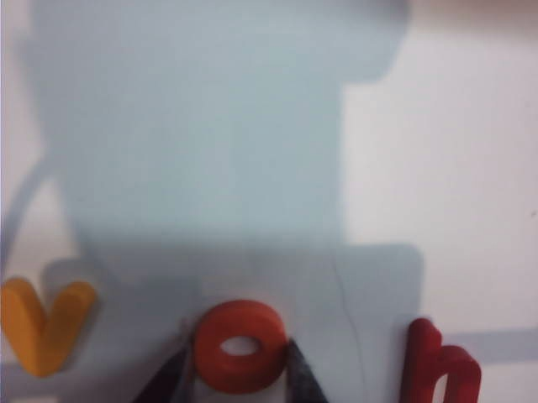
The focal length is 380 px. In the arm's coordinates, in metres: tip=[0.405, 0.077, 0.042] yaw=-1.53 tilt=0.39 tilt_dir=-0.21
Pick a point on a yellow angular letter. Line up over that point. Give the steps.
Yellow angular letter: pixel (42, 323)
Going straight down, the gripper lands at: (238, 343)
Gap right in the image ≈ -0.047 m
Gap up in the image ≈ 0.007 m
Image right, in the arm's axes = (cos(yaw), sin(yaw)) = (cos(-1.53), sin(-1.53)) = (0.041, -0.999)
Image up, in the arm's axes = (-sin(yaw), cos(yaw)) = (0.999, 0.041)
Move = gap right × image right + gap up × image up = -0.047 × (0.041, -0.999) + 0.007 × (0.999, 0.041) = (0.005, 0.047) m
New position = tip + move = (0.405, 0.077) + (0.005, 0.047) = (0.410, 0.124) m
Length of the move = √(0.005² + 0.047²) = 0.047 m
Lined up before the move (within 0.02 m)? 0.047 ≥ 0.02, so no
